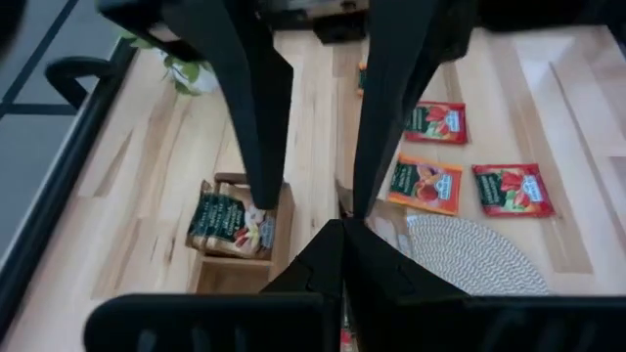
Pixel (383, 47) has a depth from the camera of 0.091 m.
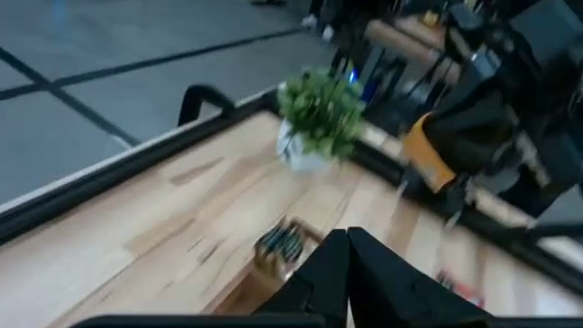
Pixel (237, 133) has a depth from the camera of 0.645 m.
